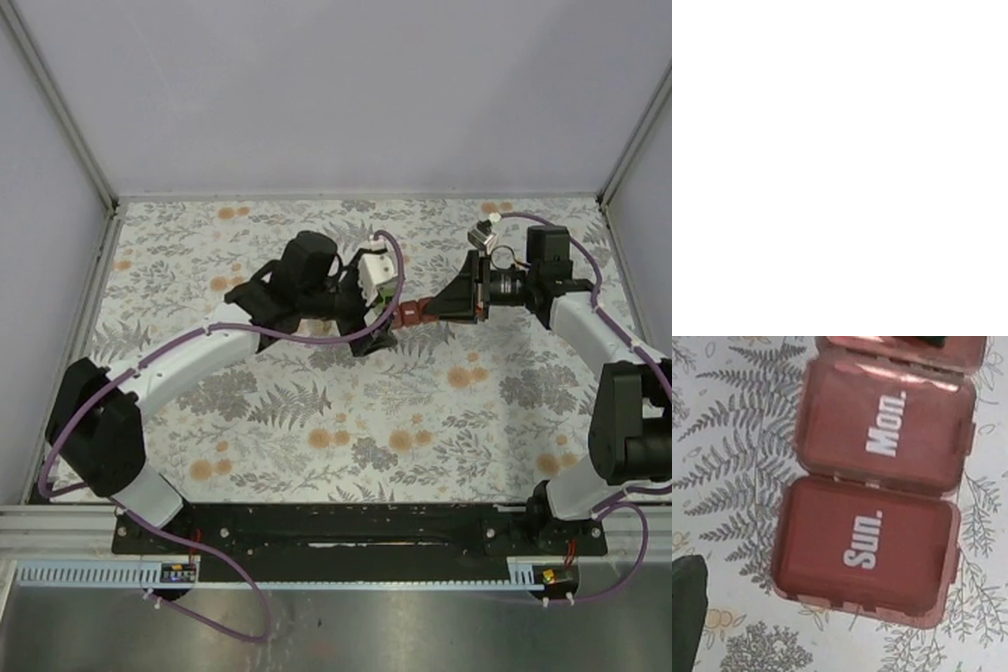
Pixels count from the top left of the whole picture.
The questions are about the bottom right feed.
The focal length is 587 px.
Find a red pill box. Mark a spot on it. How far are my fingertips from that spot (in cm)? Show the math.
Where the fingertips would meet: pixel (855, 573), depth ≈ 14.9 cm
Red pill box: pixel (876, 492), depth ≈ 12.8 cm
Forward = object depth − fingertip depth = 12.8 − 14.9 = -2.1 cm
Right of the fingertips ≈ 0.5 cm
Down from the fingertips ≈ -2.0 cm
Total distance = √(forward² + right² + down²) = √((-2.1)² + 0.5² + (-2.0)²) = 2.9 cm
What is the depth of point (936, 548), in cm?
12.6
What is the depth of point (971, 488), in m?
0.353
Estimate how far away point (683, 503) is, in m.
0.354
